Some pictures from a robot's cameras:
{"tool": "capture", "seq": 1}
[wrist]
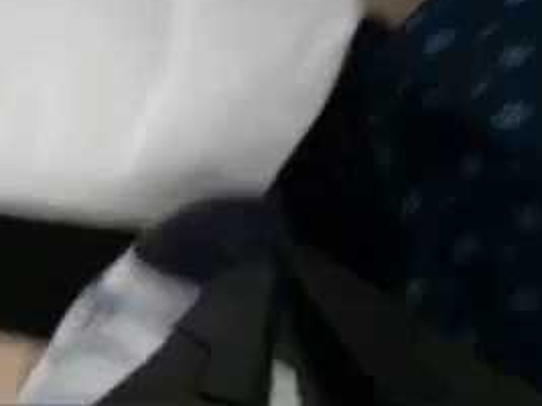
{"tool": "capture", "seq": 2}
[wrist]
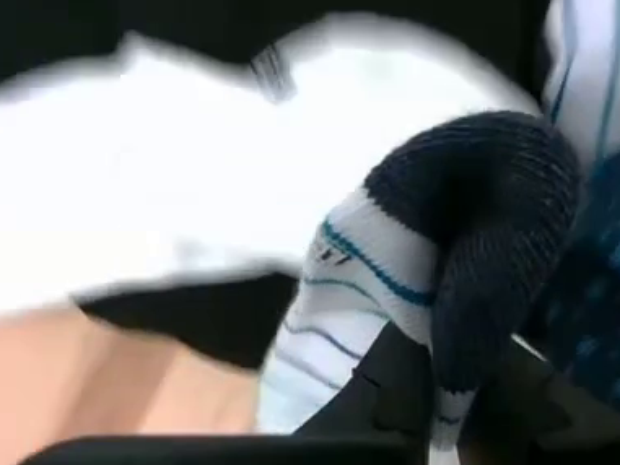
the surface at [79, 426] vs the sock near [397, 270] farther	the surface at [79, 426]
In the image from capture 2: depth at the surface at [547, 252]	0.072 metres
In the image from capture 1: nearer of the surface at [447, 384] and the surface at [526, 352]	the surface at [447, 384]
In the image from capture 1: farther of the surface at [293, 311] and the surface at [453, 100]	the surface at [453, 100]
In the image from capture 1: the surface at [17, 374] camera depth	0.207 metres
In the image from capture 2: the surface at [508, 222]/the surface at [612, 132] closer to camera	the surface at [508, 222]
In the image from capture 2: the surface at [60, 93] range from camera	0.214 metres
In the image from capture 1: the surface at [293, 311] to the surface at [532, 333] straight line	0.073 metres
